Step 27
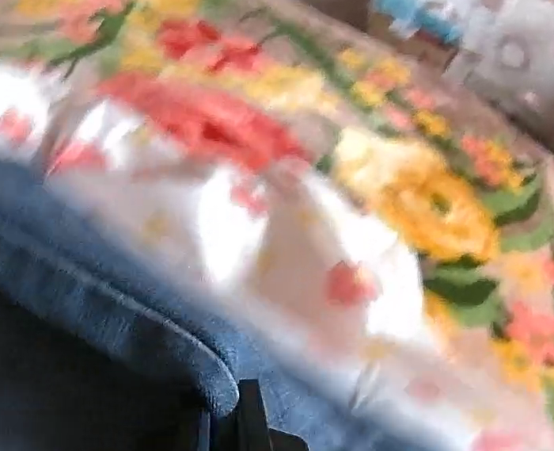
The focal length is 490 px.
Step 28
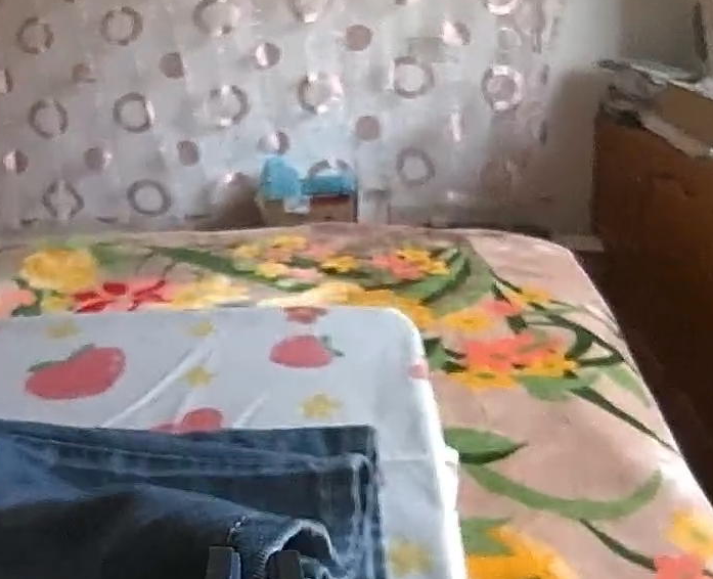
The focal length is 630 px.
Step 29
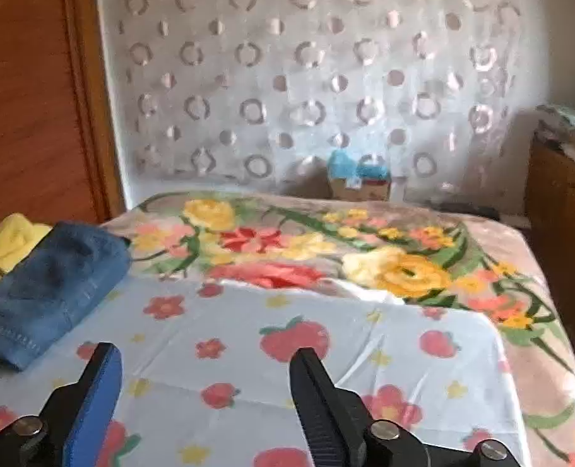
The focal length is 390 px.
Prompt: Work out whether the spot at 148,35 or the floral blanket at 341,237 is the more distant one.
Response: spot at 148,35

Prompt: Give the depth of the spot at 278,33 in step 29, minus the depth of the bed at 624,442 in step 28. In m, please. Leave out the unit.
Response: 1.085

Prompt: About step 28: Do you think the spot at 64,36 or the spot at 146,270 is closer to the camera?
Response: spot at 146,270

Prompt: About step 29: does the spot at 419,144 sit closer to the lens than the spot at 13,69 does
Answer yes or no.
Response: no

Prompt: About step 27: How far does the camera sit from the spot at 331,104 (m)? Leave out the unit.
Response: 0.874

